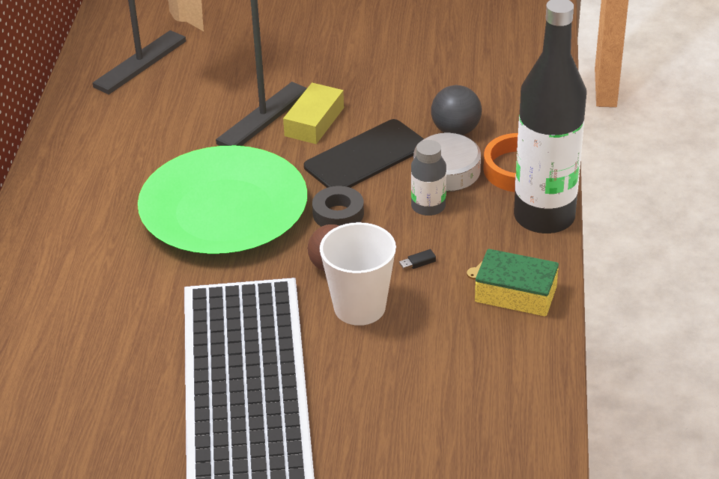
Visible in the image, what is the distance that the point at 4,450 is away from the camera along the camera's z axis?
62.62 inches

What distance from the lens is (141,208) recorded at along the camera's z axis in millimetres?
1851

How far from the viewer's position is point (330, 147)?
197.5 cm

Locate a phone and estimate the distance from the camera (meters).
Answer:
(364, 155), 1.946 meters

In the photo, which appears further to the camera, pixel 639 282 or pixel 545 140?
pixel 639 282

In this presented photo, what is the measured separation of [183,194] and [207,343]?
11.02 inches

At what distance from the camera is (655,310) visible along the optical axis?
9.195 feet

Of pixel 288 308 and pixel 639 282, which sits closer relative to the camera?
pixel 288 308

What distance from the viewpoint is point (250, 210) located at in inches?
73.77

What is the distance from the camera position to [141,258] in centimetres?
181.7

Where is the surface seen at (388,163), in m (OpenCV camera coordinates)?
(0.037, -0.098, 1.932)

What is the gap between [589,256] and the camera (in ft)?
9.586

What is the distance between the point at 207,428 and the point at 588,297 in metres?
1.385

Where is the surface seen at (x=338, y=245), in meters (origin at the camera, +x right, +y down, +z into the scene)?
(-0.024, 0.007, 1.718)

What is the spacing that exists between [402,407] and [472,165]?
1.283ft

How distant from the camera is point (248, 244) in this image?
5.923 ft

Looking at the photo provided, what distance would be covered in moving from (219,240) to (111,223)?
0.143 m

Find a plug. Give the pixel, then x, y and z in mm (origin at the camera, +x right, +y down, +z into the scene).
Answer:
(418, 260), at (70, 24, 1788)
